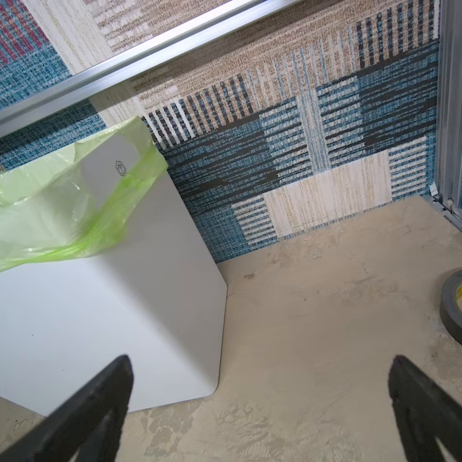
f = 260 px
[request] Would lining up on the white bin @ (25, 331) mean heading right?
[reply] no
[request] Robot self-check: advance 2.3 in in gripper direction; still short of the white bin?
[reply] yes
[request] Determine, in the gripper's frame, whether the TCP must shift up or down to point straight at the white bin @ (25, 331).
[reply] down
